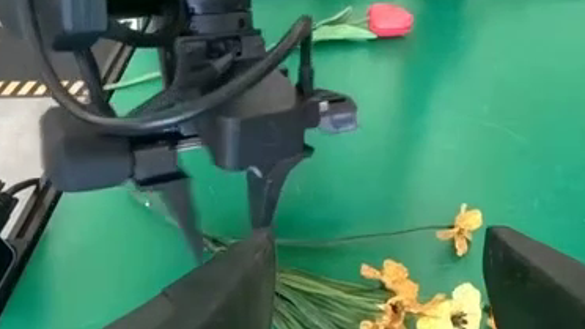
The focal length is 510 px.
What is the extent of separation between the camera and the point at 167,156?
273 mm

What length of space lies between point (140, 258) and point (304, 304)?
12.8 centimetres

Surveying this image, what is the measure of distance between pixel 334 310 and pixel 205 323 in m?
0.24

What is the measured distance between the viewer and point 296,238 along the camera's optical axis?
0.36 meters

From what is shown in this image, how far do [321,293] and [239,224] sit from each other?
95 millimetres

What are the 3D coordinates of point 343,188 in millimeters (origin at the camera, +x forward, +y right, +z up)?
(392, 40, -18)

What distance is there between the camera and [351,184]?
0.39m

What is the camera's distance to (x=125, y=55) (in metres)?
0.56

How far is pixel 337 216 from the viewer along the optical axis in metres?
0.37

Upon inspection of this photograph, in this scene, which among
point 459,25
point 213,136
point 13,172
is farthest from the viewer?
point 13,172

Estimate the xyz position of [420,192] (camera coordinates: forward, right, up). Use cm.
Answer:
(38.1, 9.8, -2.1)

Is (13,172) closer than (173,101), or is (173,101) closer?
(173,101)

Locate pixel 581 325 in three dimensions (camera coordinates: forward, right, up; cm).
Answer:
(6.9, 4.1, -2.3)

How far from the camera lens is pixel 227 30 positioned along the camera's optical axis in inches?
10.24

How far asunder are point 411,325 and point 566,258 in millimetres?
203

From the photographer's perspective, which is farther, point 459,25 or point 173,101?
point 459,25

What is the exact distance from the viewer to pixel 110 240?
0.38m

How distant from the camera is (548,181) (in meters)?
0.38

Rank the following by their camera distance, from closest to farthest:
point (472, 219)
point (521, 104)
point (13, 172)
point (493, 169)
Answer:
1. point (472, 219)
2. point (493, 169)
3. point (521, 104)
4. point (13, 172)

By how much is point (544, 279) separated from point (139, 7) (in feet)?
0.67

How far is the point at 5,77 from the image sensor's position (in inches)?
86.27

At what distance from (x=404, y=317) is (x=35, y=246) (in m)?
0.28

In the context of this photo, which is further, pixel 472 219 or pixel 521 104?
pixel 521 104
